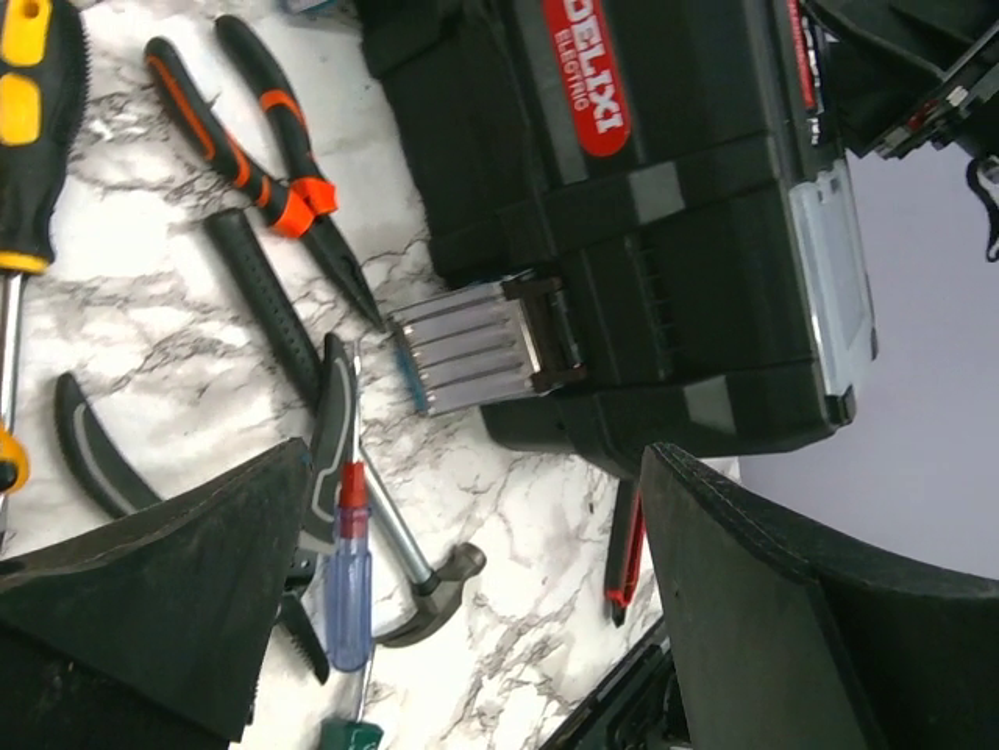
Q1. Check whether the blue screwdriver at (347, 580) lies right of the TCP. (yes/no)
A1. no

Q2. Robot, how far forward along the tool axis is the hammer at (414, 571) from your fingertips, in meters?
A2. Along where the gripper points, the separation between its tips and the hammer at (414, 571) is 0.054 m.

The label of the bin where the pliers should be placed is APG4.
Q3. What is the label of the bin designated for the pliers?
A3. Bin APG4

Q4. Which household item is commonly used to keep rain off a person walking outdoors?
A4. An umbrella

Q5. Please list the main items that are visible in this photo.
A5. A black toolbox, a hammer, pliers, several screwdrivers and a clear plastic case are visible.

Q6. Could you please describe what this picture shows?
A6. The picture shows a gripper's dark fingers above a white marble-patterned surface with assorted hand tools lying beside a black toolbox.

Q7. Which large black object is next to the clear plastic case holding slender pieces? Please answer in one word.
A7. Toolbox

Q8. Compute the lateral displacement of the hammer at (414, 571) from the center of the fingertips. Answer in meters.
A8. Lining my fingers up with the hammer at (414, 571) takes a sideways move of 0.043 m left.

